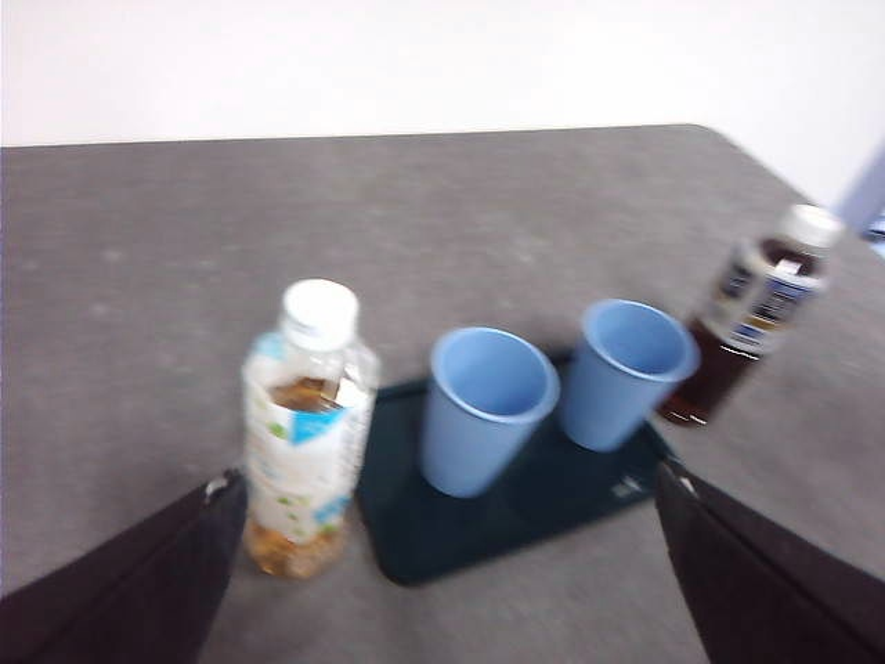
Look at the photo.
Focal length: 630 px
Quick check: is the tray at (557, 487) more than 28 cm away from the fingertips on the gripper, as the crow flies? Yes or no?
yes

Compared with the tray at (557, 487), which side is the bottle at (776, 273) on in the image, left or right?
right

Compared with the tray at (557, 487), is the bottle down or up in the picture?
up

